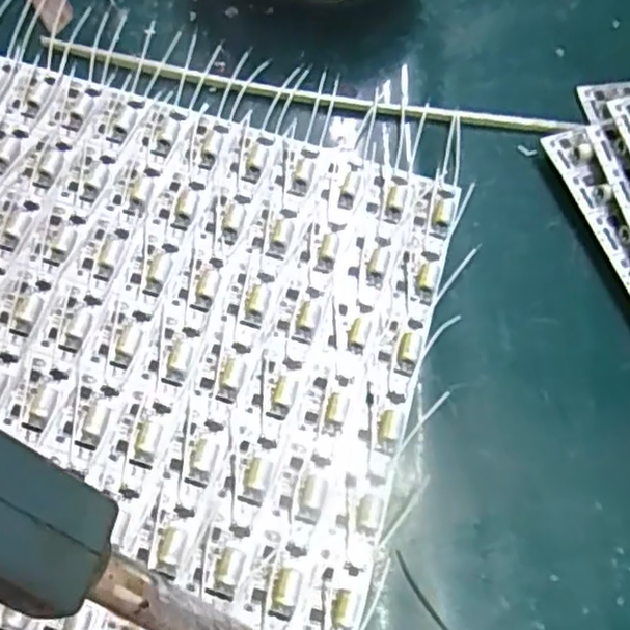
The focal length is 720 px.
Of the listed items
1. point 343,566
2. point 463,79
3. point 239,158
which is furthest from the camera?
point 463,79

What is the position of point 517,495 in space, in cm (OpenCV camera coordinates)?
(7.9, 7.1, 29.5)

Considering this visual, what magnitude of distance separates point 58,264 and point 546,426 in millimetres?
217

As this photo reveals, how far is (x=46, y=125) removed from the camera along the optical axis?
12.96 inches

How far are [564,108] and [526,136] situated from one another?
0.098 feet

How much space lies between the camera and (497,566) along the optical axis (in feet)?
0.928

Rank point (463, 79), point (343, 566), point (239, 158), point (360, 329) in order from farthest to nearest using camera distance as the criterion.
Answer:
1. point (463, 79)
2. point (239, 158)
3. point (360, 329)
4. point (343, 566)

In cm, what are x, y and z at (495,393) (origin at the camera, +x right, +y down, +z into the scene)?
(7.5, 3.3, 30.9)

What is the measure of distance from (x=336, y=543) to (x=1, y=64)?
27.4 centimetres

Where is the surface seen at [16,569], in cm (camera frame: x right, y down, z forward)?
(-6.1, 5.2, 14.3)

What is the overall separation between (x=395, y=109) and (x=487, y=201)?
0.065 meters

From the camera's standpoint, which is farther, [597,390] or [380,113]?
[380,113]

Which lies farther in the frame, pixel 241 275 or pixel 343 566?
pixel 241 275

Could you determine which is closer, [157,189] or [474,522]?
[474,522]

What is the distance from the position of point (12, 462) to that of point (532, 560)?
0.691ft

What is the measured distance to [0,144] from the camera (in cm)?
32.2

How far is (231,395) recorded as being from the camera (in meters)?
0.291

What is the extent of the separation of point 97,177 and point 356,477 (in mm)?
175

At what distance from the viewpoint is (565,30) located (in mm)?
396

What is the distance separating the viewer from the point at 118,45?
1.161 ft

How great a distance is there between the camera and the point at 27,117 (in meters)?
0.329

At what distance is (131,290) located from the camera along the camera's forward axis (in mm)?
303

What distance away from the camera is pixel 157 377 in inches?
11.45
